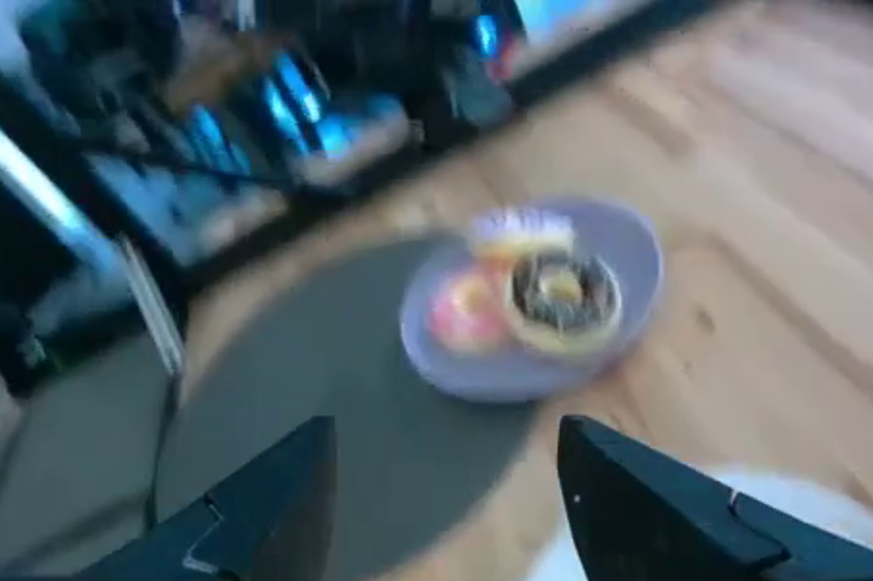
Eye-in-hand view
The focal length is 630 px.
1. Looking at the chocolate-iced donut at 564,297, how wide is it? Use millimetres. A rough figure will do. Leave out the unit.
74
2. Camera distance of the chocolate-iced donut at 564,297? Use millimetres. A rough figure will do. Leave out the unit.
415
